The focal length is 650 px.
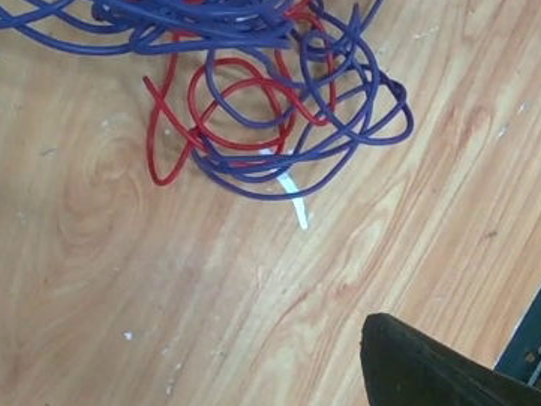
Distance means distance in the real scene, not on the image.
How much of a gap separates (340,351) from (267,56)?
0.359 ft

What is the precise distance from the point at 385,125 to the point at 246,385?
104 mm

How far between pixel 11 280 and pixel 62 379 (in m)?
0.040

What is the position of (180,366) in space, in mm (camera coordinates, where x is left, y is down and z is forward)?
(32, 58, 225)

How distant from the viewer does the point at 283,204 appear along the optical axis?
22.0cm

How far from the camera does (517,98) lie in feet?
0.770

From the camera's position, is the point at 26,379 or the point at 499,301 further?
the point at 499,301

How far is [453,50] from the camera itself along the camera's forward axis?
224 mm

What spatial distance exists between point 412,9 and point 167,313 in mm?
127

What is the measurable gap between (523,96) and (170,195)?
0.125 metres

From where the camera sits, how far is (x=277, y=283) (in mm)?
227

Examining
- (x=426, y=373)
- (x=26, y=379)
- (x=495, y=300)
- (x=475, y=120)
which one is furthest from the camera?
(x=495, y=300)

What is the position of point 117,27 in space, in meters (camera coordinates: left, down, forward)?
(0.045, -0.051, 0.188)

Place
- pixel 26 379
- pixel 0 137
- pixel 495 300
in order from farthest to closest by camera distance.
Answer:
1. pixel 495 300
2. pixel 26 379
3. pixel 0 137

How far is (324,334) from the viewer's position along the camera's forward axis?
0.779 ft

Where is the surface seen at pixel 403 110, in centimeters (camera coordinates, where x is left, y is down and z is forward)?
(-4.3, -3.0, 22.3)

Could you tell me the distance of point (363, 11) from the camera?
0.212m

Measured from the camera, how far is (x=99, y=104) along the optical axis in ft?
0.640

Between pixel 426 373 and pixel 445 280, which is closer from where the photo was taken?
pixel 426 373

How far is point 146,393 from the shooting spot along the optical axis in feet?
0.734

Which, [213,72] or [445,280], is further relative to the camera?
[445,280]

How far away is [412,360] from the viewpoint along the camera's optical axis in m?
0.119

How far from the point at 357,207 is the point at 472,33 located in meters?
0.067
